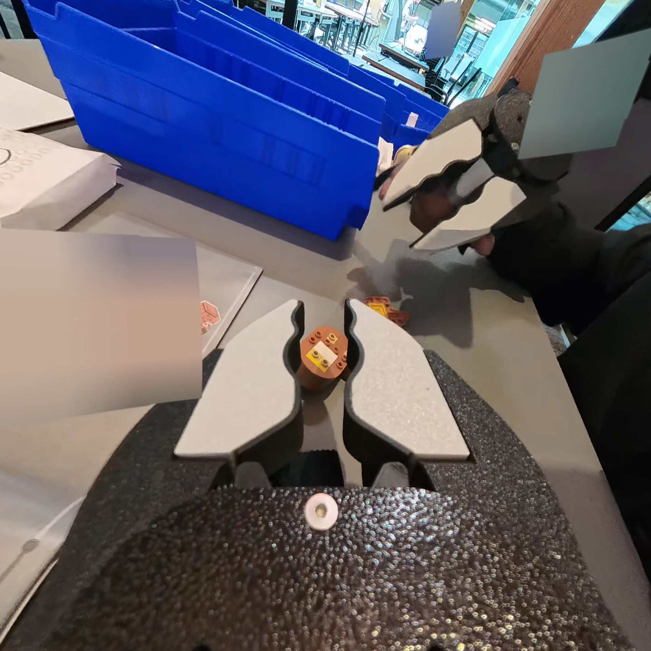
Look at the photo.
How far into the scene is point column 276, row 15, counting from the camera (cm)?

313.8

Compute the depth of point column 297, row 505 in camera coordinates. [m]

0.050

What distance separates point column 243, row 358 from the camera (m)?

0.089

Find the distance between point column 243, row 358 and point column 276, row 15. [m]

4.724

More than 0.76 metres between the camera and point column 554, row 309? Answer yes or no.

No

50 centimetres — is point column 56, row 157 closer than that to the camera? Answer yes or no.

Yes

